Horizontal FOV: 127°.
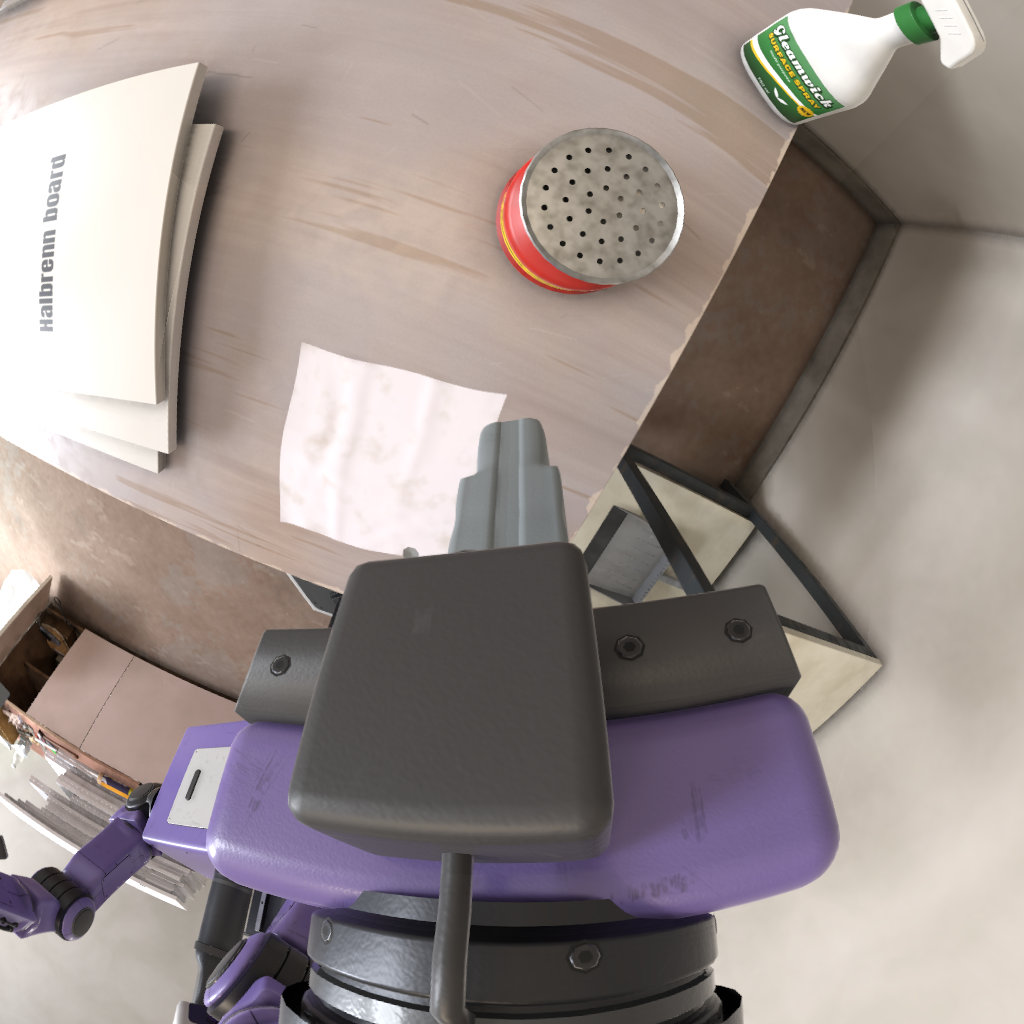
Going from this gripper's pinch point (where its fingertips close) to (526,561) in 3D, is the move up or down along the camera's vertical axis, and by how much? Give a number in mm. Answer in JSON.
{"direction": "down", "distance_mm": 25}

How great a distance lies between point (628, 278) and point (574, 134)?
106mm

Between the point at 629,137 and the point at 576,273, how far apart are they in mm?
106

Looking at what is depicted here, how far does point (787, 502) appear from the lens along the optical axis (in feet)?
3.71

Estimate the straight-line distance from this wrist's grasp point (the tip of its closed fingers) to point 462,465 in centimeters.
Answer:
33.9

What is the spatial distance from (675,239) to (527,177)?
0.11 m

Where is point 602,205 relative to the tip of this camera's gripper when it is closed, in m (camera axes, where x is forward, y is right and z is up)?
(0.095, 0.057, 0.180)

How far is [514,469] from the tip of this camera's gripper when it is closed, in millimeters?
32

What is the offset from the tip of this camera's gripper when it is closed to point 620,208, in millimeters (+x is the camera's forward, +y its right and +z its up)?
(96, 69, 180)

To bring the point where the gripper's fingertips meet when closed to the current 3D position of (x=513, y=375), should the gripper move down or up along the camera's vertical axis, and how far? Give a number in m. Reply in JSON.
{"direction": "up", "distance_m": 0.116}

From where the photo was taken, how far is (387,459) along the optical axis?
0.48 metres

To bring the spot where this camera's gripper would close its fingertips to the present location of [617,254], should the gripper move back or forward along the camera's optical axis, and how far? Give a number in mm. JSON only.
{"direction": "forward", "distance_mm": 112}

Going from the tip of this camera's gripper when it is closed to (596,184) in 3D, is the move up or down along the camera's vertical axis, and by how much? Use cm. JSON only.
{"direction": "up", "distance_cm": 19.3}

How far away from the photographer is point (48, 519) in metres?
1.31

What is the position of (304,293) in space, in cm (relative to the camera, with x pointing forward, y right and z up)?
(38.9, -20.4, 21.5)

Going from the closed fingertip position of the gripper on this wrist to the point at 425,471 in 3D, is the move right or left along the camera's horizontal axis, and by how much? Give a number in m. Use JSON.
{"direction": "left", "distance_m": 0.095}

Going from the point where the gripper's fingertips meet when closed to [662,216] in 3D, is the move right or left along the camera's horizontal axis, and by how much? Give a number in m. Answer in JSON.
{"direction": "right", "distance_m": 0.099}

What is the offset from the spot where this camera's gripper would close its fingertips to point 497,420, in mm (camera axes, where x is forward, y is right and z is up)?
(310, -17, 74)

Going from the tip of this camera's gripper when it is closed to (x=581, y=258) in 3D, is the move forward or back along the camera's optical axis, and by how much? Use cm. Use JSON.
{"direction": "forward", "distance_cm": 11.4}

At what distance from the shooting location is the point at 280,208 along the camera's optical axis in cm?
34.2
